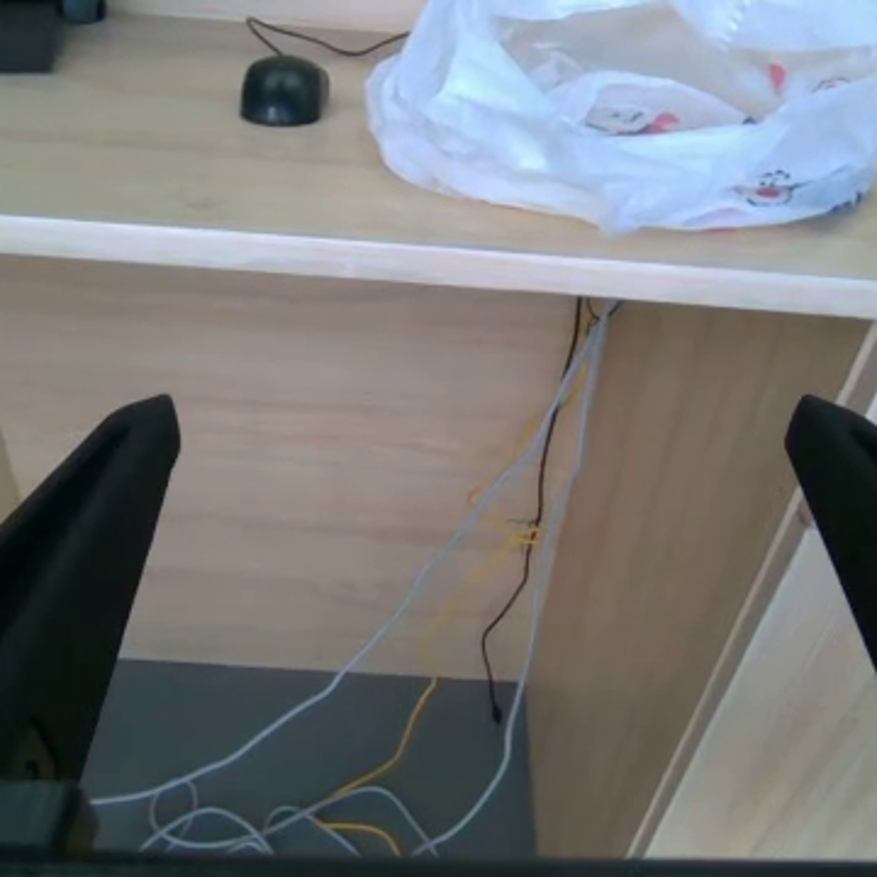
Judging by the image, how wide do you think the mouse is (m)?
Approx. 0.054 meters.
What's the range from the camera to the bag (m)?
Approx. 0.493 meters.
